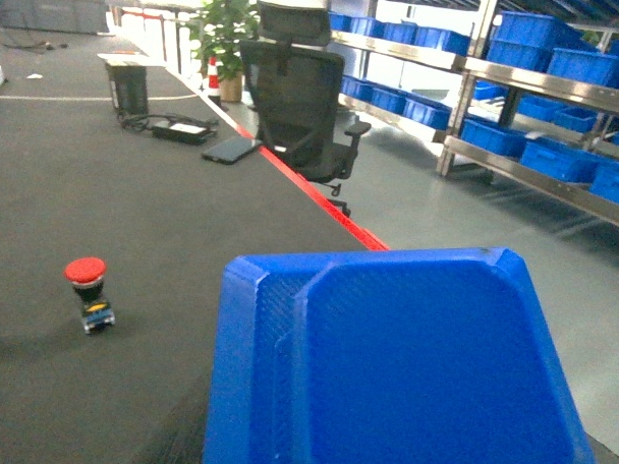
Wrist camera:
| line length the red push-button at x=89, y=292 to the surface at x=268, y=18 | 62.9 in |
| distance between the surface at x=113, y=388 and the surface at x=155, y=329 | 3.4 in |
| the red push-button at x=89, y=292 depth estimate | 17.4 in |
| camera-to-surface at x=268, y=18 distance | 68.0 in |
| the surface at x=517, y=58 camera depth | 101.6 in |
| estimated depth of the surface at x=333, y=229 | 29.2 in |
